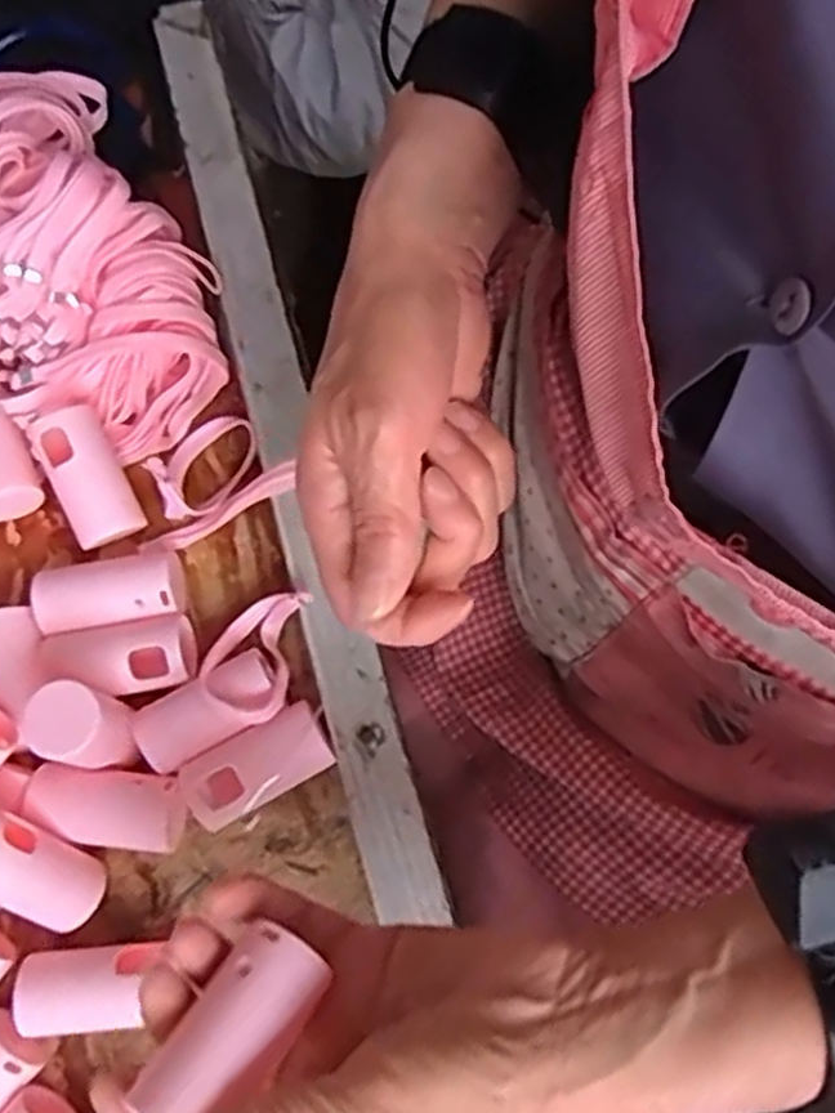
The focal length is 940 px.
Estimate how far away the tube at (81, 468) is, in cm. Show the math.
Edges: (53, 410), (119, 539)
Physical span ≈ 6.6 cm
Apparent span = √((119 − 53)² + (539 − 410)²) = 145 px
Depth = focal length × physical span / apparent span = 940 × 6.6 / 145 = 42.8 cm
